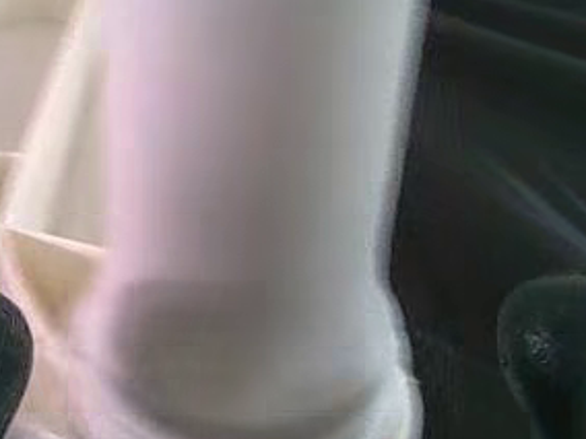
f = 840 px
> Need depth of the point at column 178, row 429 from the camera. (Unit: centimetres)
11.4 centimetres
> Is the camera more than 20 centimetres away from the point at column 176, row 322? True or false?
false
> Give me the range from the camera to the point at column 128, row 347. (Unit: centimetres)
11.3 centimetres
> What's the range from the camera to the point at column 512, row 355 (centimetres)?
9.5 centimetres
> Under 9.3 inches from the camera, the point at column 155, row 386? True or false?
true
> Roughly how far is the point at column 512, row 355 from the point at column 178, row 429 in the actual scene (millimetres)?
47 millimetres
